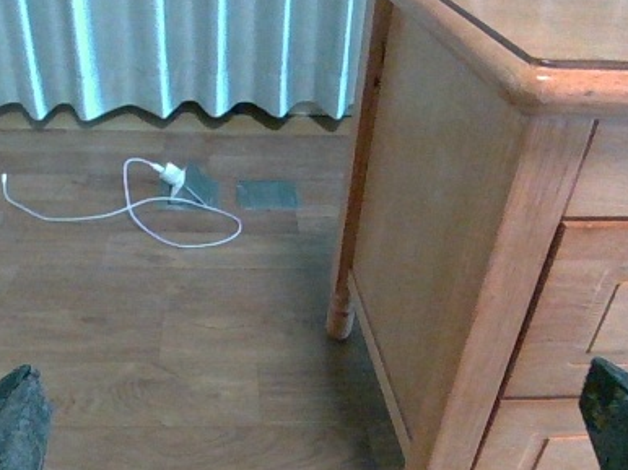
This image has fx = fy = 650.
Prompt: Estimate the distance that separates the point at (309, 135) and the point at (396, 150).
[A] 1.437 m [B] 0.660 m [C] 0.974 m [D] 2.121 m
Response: C

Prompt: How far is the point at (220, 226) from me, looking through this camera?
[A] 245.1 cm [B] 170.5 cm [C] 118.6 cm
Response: C

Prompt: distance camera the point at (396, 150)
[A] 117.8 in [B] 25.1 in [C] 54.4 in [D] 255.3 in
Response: B

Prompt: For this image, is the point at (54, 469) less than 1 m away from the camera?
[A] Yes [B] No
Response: A

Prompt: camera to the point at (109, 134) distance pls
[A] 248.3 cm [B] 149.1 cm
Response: B

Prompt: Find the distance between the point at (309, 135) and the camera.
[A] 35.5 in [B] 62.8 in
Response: B

